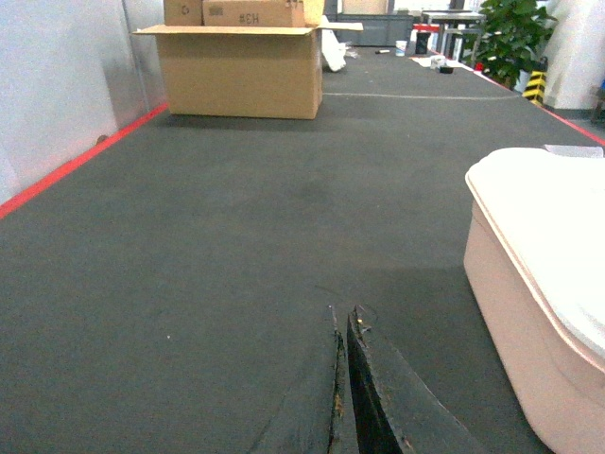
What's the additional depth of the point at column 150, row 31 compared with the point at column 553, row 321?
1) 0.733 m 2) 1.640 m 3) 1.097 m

1

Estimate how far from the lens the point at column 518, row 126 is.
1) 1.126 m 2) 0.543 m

1

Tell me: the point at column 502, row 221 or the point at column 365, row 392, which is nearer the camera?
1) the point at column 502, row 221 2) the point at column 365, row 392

2

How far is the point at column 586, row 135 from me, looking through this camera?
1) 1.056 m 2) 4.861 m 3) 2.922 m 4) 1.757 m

1

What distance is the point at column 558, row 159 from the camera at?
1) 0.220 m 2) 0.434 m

2

